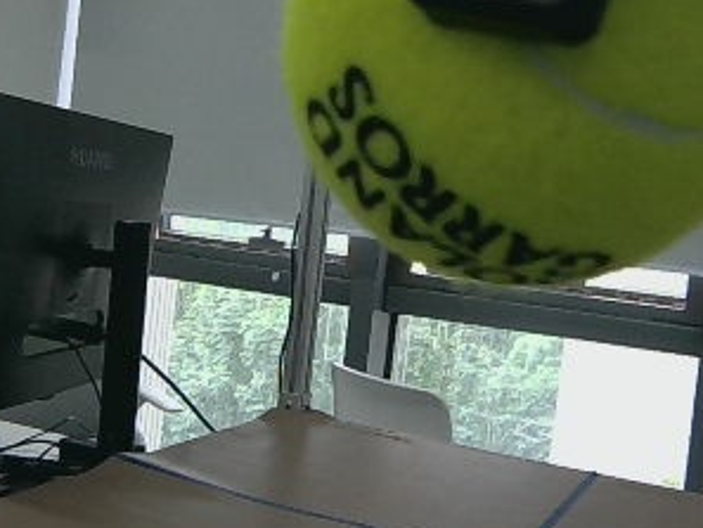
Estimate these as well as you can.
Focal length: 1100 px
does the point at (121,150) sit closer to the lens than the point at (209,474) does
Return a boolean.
false
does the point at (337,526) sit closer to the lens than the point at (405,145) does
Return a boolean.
false
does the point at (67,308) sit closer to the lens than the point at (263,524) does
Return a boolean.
false
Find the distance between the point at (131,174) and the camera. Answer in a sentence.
The z-distance from the camera to the point at (131,174) is 1333mm.
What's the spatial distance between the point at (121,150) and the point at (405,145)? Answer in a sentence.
The distance of the point at (121,150) from the point at (405,145) is about 1203mm.
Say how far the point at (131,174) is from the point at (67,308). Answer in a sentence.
The point at (131,174) and the point at (67,308) sit about 203mm from each other.
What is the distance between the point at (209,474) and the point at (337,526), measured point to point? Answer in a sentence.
The 3D distance between the point at (209,474) and the point at (337,526) comes to 167mm.
